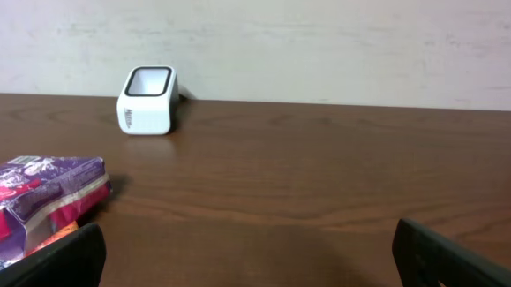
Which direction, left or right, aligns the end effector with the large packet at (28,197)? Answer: left
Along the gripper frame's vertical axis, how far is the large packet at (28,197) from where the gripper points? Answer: 7.6 cm down
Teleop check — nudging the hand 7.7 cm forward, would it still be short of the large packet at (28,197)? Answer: yep
